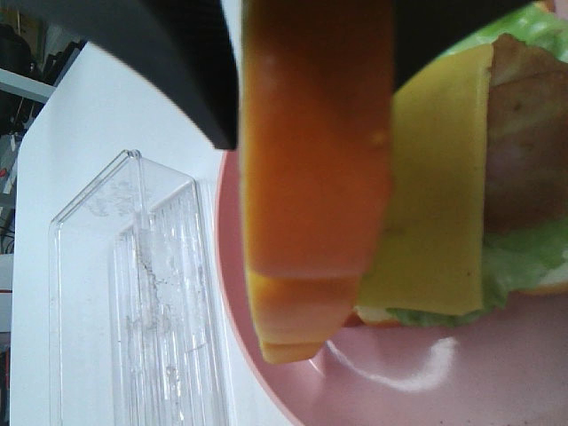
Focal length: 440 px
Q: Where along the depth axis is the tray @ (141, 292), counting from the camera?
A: 13.2 in
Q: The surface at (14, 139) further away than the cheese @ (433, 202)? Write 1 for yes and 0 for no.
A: 1
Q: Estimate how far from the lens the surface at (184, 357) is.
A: 11.3 in
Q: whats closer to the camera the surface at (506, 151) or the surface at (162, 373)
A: the surface at (506, 151)
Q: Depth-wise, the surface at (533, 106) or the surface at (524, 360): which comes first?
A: the surface at (533, 106)
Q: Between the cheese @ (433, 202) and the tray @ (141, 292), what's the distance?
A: 10.1 in
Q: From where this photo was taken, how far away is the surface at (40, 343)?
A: 18.5 in
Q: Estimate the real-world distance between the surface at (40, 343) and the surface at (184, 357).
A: 10.6 in
